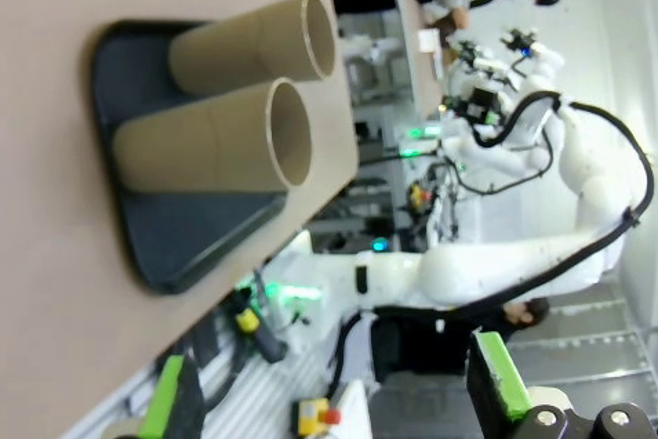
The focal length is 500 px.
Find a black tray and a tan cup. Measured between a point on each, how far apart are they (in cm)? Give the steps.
Black tray: pixel (178, 233), depth ≈ 49.5 cm
Tan cup: pixel (286, 37), depth ≈ 43.5 cm
Difference across the image ≈ 21.1 cm
Depth difference = 49.5 − 43.5 = 6.0 cm
Total distance = √(difference across the image² + depth difference²) = √(21.1² + 6.0²) = 21.9 cm
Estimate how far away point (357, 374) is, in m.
1.830
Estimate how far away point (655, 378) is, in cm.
316.2
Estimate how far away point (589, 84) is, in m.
4.404
